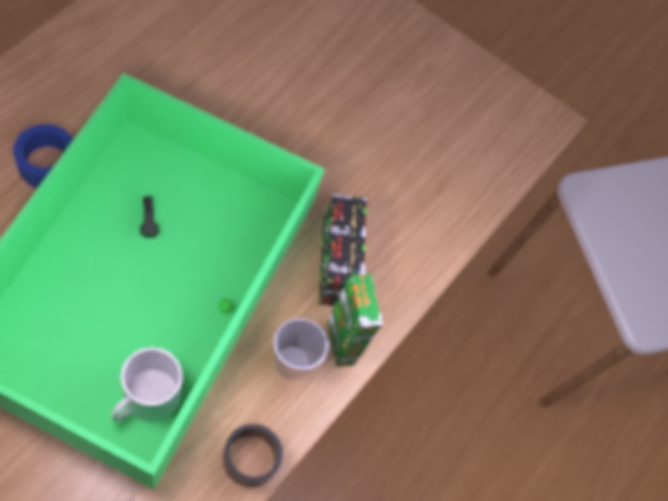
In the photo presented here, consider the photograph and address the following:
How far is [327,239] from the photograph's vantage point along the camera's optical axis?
141.7cm

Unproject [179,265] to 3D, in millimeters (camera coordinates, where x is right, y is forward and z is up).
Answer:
(-272, 1409, -26)

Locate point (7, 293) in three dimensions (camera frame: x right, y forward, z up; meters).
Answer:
(-0.556, 1.321, -0.071)

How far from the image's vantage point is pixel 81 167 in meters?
1.407

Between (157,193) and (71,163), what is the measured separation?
0.175 metres

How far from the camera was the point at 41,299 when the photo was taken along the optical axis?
4.360 feet

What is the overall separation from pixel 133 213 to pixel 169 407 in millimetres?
389

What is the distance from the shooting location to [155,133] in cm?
152.6

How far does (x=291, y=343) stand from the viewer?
1370 mm

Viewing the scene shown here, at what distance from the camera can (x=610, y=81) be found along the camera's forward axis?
2.714 m

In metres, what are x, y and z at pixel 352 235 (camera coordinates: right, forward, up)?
(0.030, 1.398, 0.025)

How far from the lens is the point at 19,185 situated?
1423mm

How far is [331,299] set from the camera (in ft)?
4.619

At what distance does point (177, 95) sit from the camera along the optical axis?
5.181 feet

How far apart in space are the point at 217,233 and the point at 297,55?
451 millimetres

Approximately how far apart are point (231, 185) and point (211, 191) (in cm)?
4.0
